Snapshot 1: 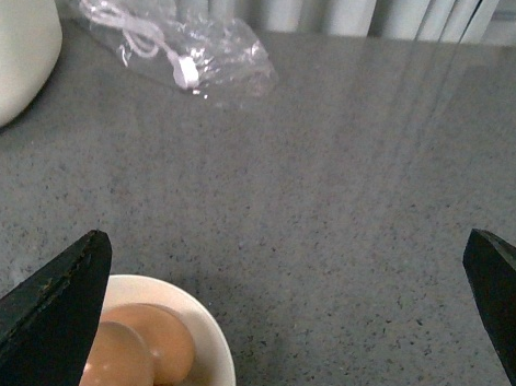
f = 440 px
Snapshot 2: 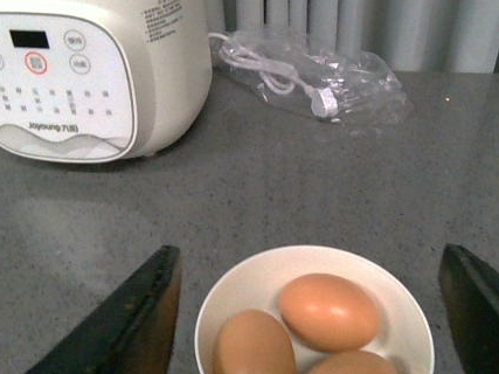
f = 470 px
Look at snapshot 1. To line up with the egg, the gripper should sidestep left.
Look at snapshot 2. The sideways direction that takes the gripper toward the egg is right.
